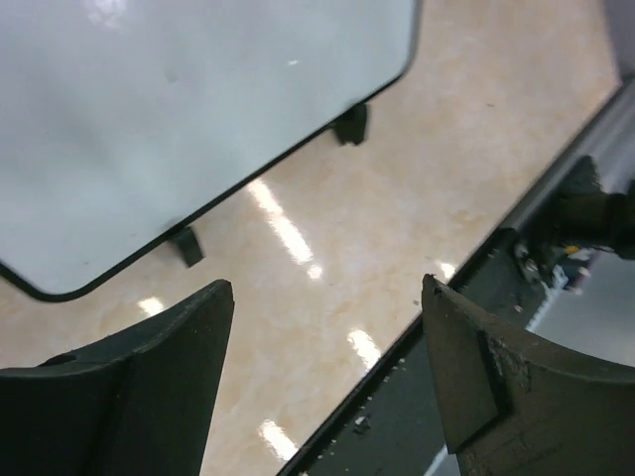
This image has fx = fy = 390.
* **the surface at x=538, y=430 depth from viewpoint (cm):** 6.5
* **farther from viewpoint the surface at x=68, y=118 vs the surface at x=540, y=277:** surface at x=540, y=277
* **the surface at x=229, y=48 depth (from camera) (cm):** 18.6
* **camera depth of the surface at x=301, y=186 (cm):** 29.5
* **viewer distance to the surface at x=543, y=421 (cm):** 6.3
* **the surface at x=68, y=118 / the surface at x=543, y=421 distance (cm):** 18.3
* **sensor-to-surface at x=441, y=265 distance (cm):** 38.2
* **straight-line distance the surface at x=441, y=265 to the surface at x=538, y=430 (cm):** 32.8
